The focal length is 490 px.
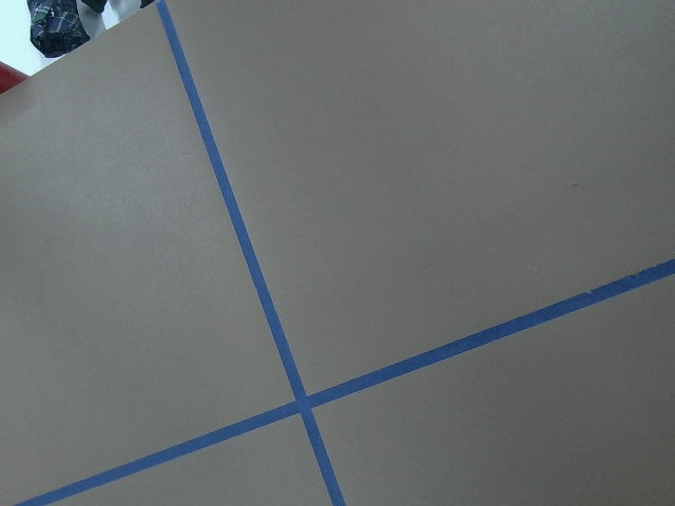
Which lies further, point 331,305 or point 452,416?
point 331,305

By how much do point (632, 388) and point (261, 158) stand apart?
1.108ft

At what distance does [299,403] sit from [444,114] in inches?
10.31

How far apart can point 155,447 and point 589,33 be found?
0.491 meters

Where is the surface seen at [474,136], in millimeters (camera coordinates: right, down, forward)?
(106, -94, 384)

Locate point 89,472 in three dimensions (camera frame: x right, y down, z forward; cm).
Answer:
(-22.8, 19.9, 44.8)

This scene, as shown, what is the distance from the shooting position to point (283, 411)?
406 mm

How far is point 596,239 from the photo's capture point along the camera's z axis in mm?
357

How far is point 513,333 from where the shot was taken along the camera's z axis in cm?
36.6

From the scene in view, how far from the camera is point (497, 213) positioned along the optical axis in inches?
14.79

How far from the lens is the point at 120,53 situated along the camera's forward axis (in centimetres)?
47.5

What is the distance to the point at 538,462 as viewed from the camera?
355 millimetres

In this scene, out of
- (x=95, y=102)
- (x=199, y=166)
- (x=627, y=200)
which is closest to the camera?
(x=627, y=200)

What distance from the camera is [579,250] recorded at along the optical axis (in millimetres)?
359

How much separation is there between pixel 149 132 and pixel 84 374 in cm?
23.5

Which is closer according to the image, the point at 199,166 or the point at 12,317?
the point at 199,166

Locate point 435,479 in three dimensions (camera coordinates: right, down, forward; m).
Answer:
(0.074, 0.170, 0.372)

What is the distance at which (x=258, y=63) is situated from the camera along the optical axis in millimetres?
436

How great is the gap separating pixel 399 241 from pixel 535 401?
155mm

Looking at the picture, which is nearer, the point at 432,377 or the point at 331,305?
the point at 432,377

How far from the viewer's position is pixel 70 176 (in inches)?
18.83

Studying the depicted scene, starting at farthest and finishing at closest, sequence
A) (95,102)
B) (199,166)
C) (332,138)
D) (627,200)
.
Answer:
(95,102) → (199,166) → (332,138) → (627,200)

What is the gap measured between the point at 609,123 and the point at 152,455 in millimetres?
461
